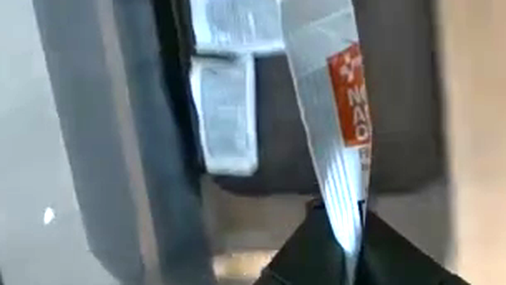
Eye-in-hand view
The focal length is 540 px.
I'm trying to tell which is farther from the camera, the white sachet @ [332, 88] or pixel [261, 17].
Pixel [261, 17]
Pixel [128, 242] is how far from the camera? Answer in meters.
~0.221 meters
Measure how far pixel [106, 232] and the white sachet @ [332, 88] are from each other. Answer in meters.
~0.155 meters
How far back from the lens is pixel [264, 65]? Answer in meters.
~0.244 meters
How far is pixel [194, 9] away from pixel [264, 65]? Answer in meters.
~0.042 meters
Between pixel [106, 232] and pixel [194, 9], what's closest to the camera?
Pixel [106, 232]
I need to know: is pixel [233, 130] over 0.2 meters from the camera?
Yes
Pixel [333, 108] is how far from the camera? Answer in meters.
~0.084 meters
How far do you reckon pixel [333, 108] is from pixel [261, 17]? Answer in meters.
~0.160 meters
